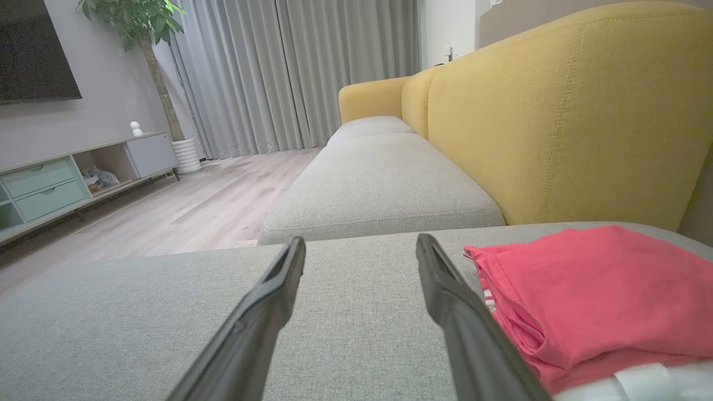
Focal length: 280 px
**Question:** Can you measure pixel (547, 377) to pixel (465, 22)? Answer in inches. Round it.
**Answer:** 77 inches

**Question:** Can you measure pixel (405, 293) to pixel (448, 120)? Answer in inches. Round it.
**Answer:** 37 inches

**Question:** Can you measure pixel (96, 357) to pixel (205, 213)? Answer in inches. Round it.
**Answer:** 66 inches

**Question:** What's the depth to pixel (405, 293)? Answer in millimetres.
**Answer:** 283 millimetres

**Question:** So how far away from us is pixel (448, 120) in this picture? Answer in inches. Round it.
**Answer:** 41 inches

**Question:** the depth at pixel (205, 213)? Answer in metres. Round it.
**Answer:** 1.75 metres

